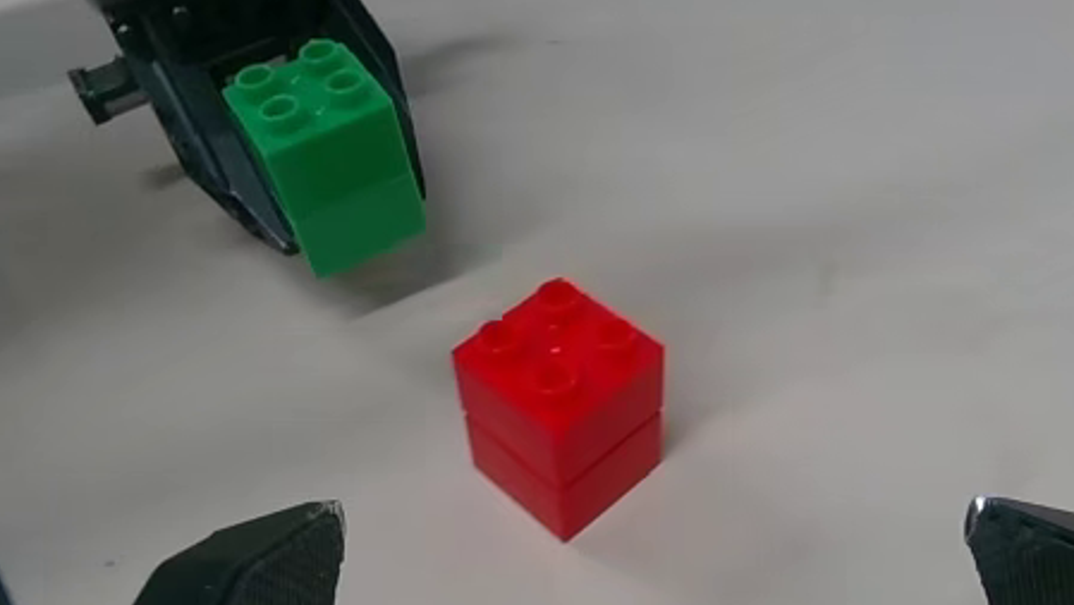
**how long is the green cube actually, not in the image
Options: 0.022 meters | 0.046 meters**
0.046 meters

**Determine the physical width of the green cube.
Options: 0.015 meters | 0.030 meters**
0.030 meters

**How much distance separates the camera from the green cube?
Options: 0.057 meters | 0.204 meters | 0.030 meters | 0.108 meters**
0.204 meters

